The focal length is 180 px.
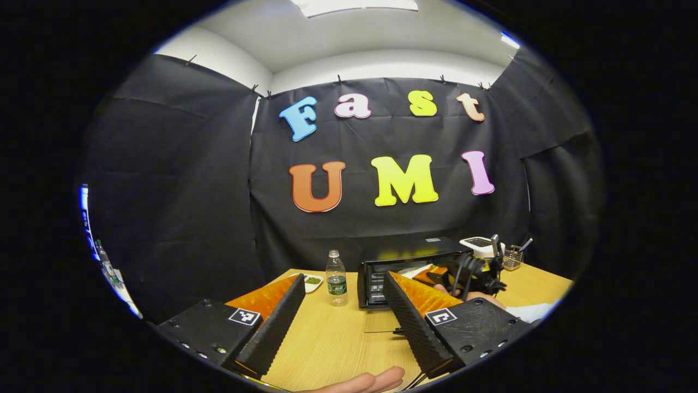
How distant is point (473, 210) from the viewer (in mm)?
736

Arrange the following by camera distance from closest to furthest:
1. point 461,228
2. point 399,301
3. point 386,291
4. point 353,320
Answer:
point 399,301
point 386,291
point 353,320
point 461,228

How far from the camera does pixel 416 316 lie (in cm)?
6.9

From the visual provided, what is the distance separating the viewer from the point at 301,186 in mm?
896

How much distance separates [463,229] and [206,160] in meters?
1.329

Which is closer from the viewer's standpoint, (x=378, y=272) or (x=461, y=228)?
(x=378, y=272)

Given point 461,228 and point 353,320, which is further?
point 461,228

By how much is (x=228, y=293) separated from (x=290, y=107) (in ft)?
4.205

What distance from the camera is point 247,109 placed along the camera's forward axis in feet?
2.705

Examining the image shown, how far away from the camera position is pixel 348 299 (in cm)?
45.3

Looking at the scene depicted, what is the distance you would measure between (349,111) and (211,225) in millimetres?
1012

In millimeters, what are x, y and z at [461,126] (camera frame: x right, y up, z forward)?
(685, 501, 790)

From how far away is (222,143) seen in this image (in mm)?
688

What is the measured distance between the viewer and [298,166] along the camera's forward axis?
90.7cm

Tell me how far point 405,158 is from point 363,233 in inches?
19.63

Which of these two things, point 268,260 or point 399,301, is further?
point 268,260

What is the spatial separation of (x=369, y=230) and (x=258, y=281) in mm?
699

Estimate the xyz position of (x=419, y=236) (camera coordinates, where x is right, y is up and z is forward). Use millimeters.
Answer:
(365, -208, 807)

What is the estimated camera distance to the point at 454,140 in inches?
31.70

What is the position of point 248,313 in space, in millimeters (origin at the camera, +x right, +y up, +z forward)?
(-52, -68, 63)

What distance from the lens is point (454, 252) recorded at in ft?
1.186

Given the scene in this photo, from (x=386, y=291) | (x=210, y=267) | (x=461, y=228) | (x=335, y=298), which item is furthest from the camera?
(x=461, y=228)

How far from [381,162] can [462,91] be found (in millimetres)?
896
